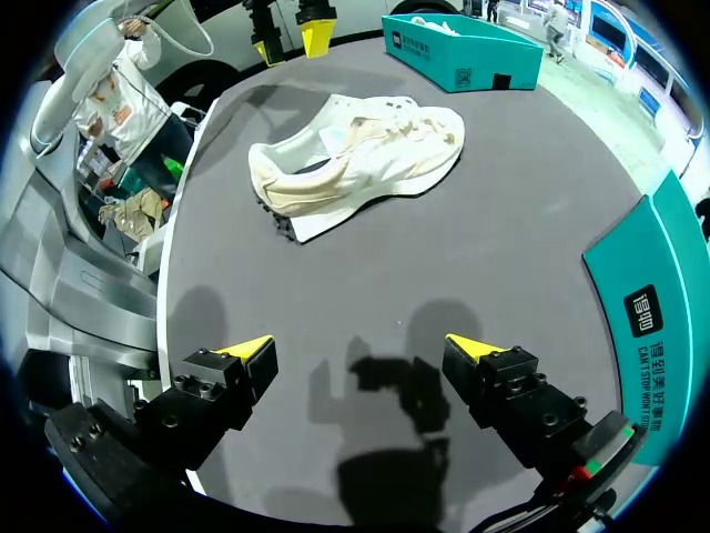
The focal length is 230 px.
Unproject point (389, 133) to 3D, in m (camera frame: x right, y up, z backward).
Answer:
(0.031, 0.126, -0.219)

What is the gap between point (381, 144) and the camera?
8.77 inches

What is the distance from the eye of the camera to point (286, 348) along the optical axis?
0.768 feet

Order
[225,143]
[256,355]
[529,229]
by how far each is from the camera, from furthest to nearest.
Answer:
[225,143] → [529,229] → [256,355]

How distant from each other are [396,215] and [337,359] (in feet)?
0.575

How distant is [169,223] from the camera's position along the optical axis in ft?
1.258

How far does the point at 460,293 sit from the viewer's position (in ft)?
0.743

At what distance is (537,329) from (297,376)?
0.262 m

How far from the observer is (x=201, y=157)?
0.456m

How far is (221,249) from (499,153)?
451mm

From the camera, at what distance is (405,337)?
0.219m

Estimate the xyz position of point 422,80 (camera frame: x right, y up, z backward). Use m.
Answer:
(0.143, 0.406, -0.422)

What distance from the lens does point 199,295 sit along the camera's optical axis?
28.4 cm

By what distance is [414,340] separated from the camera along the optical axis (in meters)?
0.217

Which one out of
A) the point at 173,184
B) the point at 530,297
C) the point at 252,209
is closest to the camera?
the point at 530,297

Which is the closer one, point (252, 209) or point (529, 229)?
point (529, 229)

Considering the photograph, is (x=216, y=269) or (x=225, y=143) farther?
(x=225, y=143)

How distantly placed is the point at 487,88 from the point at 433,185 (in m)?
0.353

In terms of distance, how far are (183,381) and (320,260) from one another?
0.224m

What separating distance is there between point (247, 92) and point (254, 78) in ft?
0.561

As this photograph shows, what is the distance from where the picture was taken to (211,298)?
10.96 inches

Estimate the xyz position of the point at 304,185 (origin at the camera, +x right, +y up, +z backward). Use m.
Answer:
(-0.055, 0.068, -0.220)

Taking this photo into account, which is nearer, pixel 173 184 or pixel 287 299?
pixel 287 299
